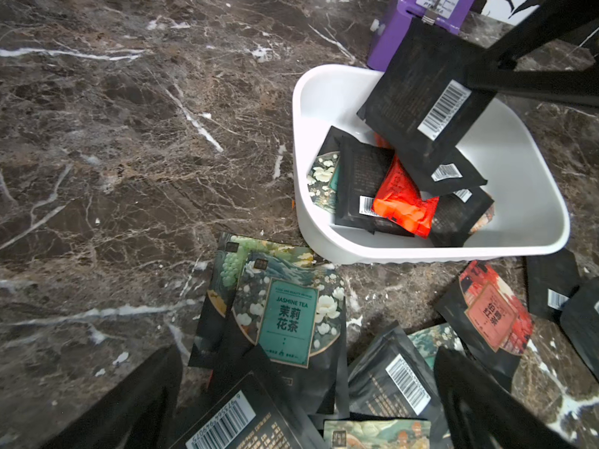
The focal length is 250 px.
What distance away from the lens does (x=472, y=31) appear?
0.433 metres

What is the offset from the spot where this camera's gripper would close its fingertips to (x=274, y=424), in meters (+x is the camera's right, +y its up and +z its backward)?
(-0.019, -0.061, -0.054)

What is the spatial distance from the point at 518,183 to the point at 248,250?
275mm

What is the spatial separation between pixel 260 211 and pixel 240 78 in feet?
0.493

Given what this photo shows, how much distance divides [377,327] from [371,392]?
1.74 inches

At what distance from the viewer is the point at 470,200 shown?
246mm

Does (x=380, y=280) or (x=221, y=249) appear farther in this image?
(x=380, y=280)

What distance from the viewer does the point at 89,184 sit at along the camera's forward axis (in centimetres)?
20.2

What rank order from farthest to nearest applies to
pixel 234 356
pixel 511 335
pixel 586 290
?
pixel 586 290 > pixel 511 335 > pixel 234 356

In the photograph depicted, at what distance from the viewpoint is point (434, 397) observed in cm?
18.1

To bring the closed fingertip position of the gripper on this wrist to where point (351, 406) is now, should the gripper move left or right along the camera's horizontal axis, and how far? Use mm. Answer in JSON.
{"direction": "right", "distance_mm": 30}

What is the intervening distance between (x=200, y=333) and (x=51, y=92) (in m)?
0.231

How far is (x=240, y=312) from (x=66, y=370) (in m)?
0.103

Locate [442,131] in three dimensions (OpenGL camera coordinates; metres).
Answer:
(0.111, 0.067, -0.187)

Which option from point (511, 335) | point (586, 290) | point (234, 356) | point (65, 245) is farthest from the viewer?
point (586, 290)

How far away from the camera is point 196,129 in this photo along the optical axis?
239 millimetres

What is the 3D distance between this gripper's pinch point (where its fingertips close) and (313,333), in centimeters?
8.4

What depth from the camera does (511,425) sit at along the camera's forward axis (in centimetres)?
5.9

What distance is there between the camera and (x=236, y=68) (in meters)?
0.277

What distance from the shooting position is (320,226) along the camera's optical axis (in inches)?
6.07

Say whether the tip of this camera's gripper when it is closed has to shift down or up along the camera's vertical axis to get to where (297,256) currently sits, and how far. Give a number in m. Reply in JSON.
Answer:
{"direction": "up", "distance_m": 0.024}

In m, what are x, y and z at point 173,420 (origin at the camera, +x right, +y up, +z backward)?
(-0.068, -0.100, -0.144)

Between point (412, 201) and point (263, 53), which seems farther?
point (263, 53)

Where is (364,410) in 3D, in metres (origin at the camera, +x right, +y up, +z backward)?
(0.045, -0.120, -0.173)

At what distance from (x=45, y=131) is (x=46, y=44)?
0.095m

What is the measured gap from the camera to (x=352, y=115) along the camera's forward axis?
0.256 m
